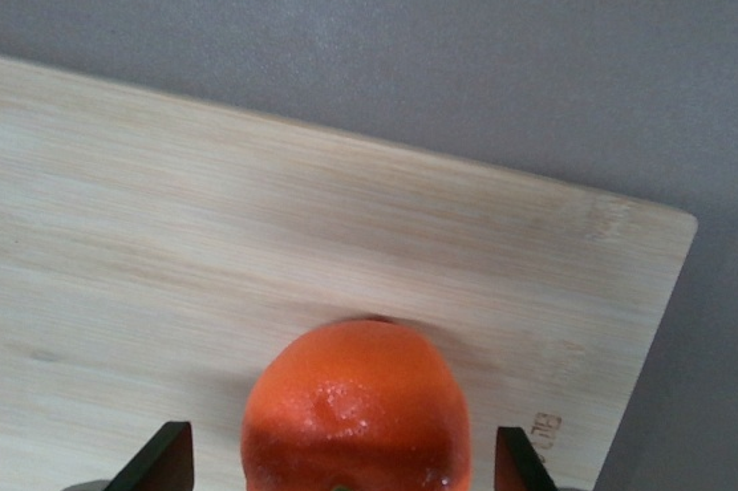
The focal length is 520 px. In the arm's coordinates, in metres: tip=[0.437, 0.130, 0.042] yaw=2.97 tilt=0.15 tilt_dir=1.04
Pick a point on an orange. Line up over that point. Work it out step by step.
Orange: pixel (356, 437)
Where the gripper would land: (344, 454)
Error right in the image ≈ 0.006 m
Error up in the image ≈ 0.017 m
Image right, in the arm's axes = (cos(yaw), sin(yaw)) = (cos(2.97), sin(2.97)) = (-0.985, 0.171)
Image up, in the arm's axes = (-sin(yaw), cos(yaw)) = (-0.171, -0.985)
Move = error right · image right + error up · image up = 0.006 · (-0.985, 0.171) + 0.017 · (-0.171, -0.985) = (-0.009, -0.016) m
Target = tip + move = (0.437, 0.130) + (-0.009, -0.016) = (0.428, 0.114) m
Length of the move = √((-0.009)² + (-0.016)²) = 0.018 m
Lined up to begin with (within 0.02 m)? 0.018 < 0.02, so yes
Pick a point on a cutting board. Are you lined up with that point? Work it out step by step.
Cutting board: pixel (150, 238)
Where the gripper would land: (344, 454)
Error right in the image ≈ -0.071 m
Error up in the image ≈ 0.066 m
Image right, in the arm's axes = (cos(yaw), sin(yaw)) = (cos(2.97), sin(2.97)) = (-0.985, 0.171)
Image up, in the arm's axes = (-sin(yaw), cos(yaw)) = (-0.171, -0.985)
Move = error right · image right + error up · image up = -0.071 · (-0.985, 0.171) + 0.066 · (-0.171, -0.985) = (0.059, -0.077) m
Target = tip + move = (0.437, 0.130) + (0.059, -0.077) = (0.496, 0.053) m
Length of the move = √(0.059² + (-0.077)²) = 0.097 m
Lined up (within 0.02 m)? 0.097 ≥ 0.02, so no
